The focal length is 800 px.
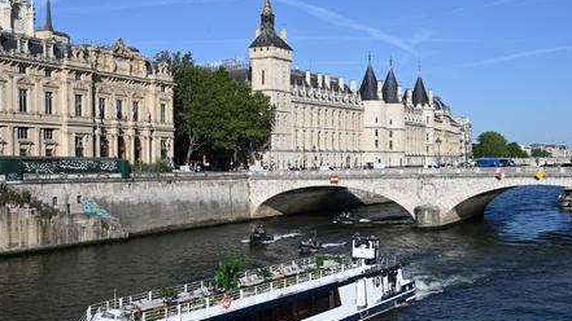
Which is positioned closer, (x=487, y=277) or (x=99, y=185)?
(x=487, y=277)

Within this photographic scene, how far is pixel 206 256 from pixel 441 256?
59.5 feet

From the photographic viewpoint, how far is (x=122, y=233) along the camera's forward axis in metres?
71.8

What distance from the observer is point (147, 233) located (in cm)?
7706

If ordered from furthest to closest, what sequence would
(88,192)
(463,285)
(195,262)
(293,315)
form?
(88,192)
(195,262)
(463,285)
(293,315)

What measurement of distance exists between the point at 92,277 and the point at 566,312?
28873 mm

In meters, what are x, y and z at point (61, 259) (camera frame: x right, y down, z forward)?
(-16.72, 7.39, 59.08)

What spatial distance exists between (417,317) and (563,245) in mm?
29973

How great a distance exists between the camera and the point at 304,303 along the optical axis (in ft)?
121

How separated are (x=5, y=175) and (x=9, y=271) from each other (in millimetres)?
13080

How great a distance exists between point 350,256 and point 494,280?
10116mm

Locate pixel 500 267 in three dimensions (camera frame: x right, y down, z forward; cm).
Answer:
(1505, 752, 5570)

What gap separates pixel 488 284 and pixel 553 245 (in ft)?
65.6

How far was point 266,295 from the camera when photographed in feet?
114

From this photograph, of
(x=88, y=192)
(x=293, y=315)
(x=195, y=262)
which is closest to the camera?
(x=293, y=315)

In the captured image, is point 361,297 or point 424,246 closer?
point 361,297

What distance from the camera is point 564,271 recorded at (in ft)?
178

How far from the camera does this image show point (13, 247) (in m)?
61.3

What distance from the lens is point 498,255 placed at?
61.2m

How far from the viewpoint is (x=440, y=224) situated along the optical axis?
79.6 m

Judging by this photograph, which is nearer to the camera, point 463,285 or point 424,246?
point 463,285

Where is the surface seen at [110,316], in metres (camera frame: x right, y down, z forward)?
(-6.62, 5.90, 29.88)

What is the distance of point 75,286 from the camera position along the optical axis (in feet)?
157
